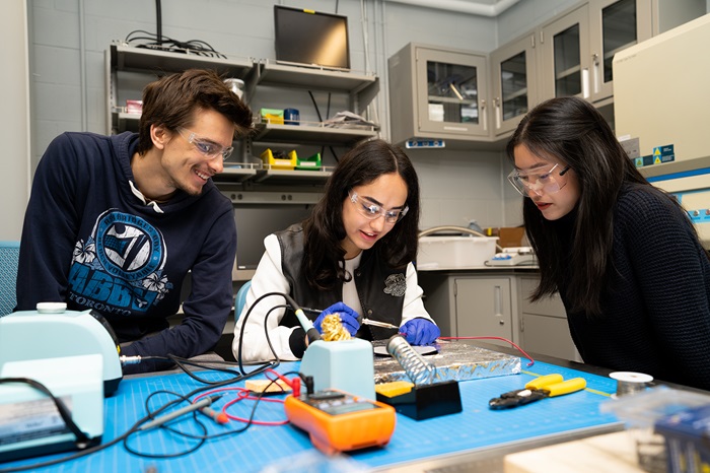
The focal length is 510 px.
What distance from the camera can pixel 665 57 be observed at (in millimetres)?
2006

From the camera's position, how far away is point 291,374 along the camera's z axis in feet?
3.06

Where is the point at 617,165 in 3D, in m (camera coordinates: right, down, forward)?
(0.61, -0.16, 1.17)

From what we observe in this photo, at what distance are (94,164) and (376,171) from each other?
762mm

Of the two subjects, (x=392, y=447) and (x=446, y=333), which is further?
(x=446, y=333)

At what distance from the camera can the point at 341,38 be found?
3.31m

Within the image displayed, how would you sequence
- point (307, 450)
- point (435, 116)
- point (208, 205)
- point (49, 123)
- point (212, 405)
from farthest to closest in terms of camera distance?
1. point (435, 116)
2. point (49, 123)
3. point (208, 205)
4. point (212, 405)
5. point (307, 450)

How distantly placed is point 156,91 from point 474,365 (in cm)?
113

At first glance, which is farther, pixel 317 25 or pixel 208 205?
pixel 317 25

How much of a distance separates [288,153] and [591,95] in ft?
5.97

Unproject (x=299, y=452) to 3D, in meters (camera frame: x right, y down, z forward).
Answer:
(-0.06, 0.25, 0.58)

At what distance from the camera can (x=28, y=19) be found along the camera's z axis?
264cm

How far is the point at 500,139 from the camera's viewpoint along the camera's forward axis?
3.62 m

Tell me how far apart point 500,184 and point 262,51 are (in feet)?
6.76

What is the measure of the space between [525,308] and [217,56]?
91.0 inches

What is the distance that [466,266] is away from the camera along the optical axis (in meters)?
3.06

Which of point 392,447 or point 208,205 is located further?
point 208,205

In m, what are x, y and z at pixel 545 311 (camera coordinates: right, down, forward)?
(1.03, 0.40, 2.73)

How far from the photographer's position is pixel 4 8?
1954mm

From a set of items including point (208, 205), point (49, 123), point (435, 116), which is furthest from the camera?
point (435, 116)

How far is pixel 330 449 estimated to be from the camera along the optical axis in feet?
1.84

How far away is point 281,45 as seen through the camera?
3154mm

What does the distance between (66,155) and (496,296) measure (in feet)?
7.65
